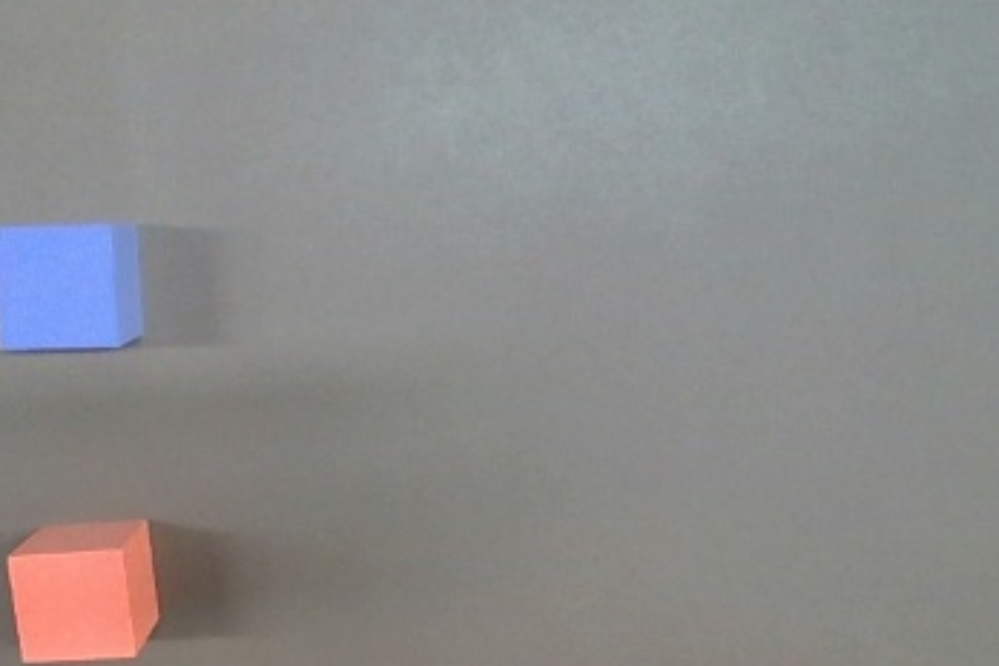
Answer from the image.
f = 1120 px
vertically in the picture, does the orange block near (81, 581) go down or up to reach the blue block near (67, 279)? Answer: up
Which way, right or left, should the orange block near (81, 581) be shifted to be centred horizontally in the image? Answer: right
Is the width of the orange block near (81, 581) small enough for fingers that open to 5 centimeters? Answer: no
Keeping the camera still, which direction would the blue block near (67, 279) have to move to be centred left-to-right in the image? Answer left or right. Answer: right
